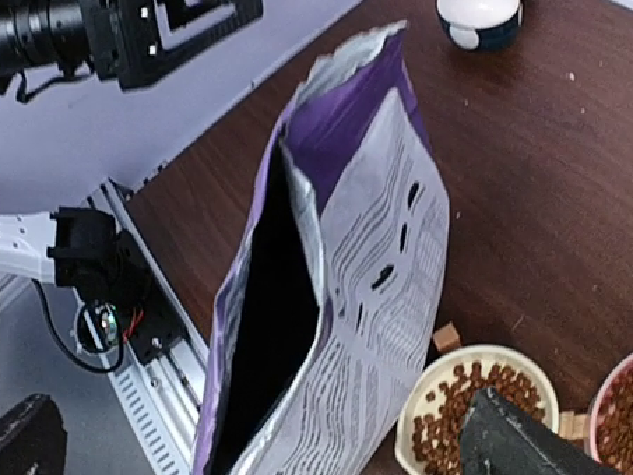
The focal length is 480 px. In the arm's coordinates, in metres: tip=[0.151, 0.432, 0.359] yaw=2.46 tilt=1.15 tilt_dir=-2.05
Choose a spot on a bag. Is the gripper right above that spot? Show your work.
Bag: at (345, 298)
Spot straight below the gripper: (420, 469)
Error right in the image: about -0.009 m
Error up in the image: about 0.086 m
Image right, in the arm's axes = (cos(yaw), sin(yaw)) = (cos(2.46), sin(2.46)) = (-0.777, 0.630)
Image up, in the arm's axes = (-sin(yaw), cos(yaw)) = (-0.630, -0.777)
Move = error right * image right + error up * image up = -0.009 * (-0.777, 0.630) + 0.086 * (-0.630, -0.777) = (-0.047, -0.072) m
Goal = tip + move = (0.151, 0.432) + (-0.047, -0.072) = (0.104, 0.360) m
Distance to move = sqrt((-0.047)^2 + (-0.072)^2) = 0.086 m
Lined up (within 0.02 m)? 0.086 >= 0.02, so no
